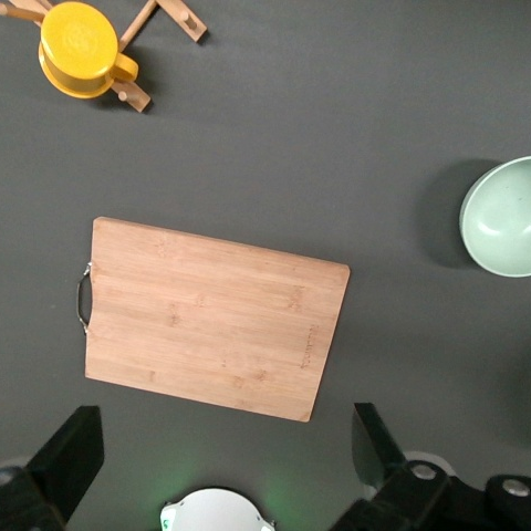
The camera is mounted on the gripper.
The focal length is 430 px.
Operator: How far away is the wooden cutting board near (204,320) from the hand's fingertips, in cm? Number only.
Robot: 41.7
